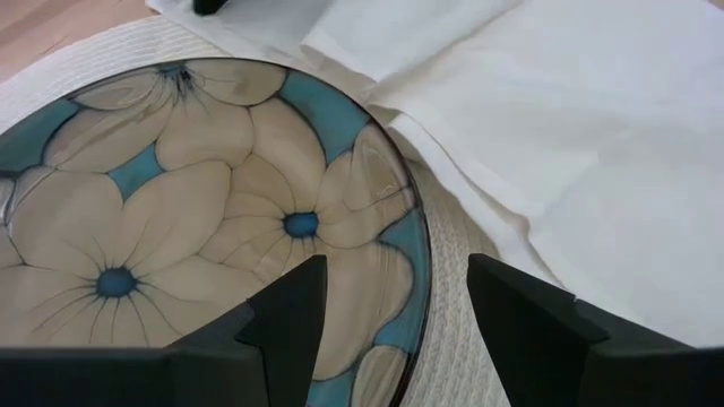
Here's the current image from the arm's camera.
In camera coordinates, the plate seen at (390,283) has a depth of 13.9cm.
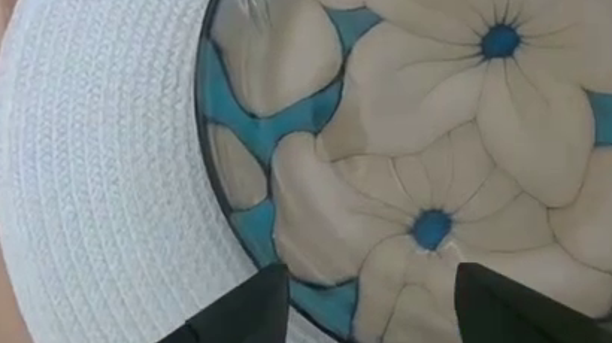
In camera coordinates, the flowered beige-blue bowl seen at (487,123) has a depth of 19.0cm.
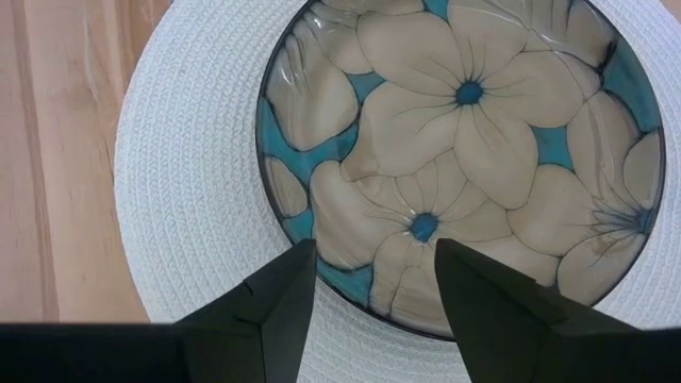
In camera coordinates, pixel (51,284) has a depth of 17.9cm.
